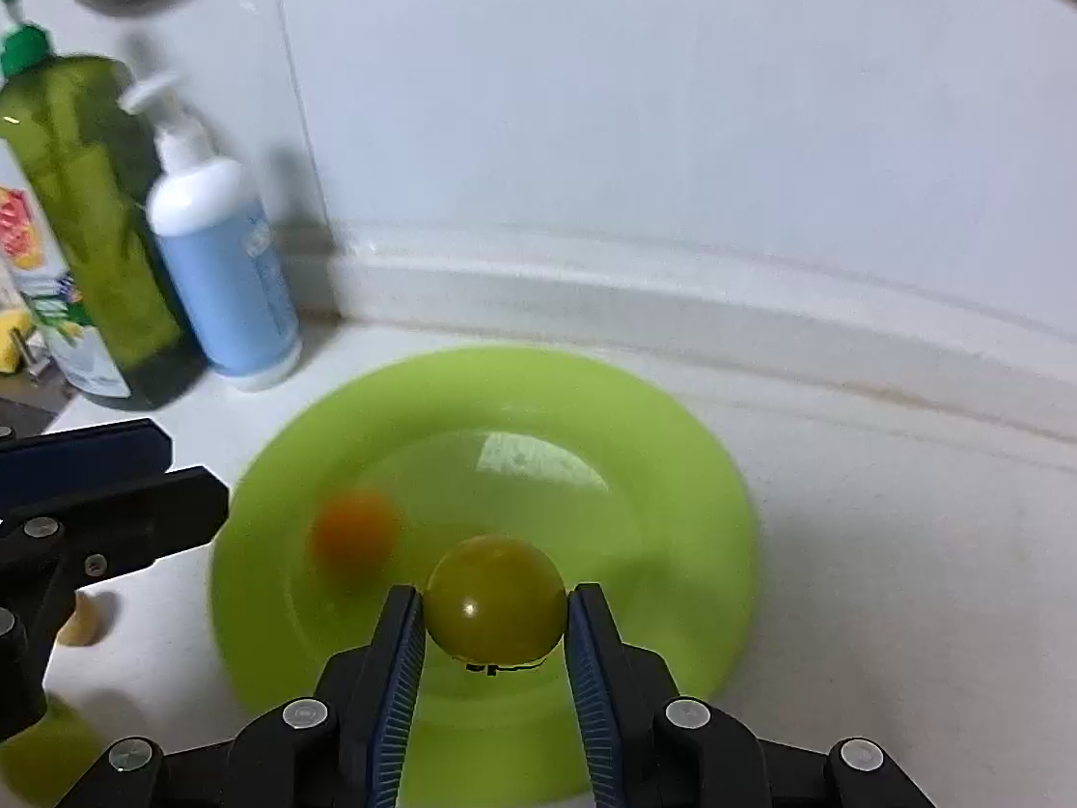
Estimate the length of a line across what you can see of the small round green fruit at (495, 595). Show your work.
True size ≈ 3.0 cm
Endpoints: (495, 535), (495, 676)
Apparent size = 676 − 535 = 141 px
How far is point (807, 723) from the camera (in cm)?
17.9
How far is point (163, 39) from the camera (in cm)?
26.5
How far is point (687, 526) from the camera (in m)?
0.228
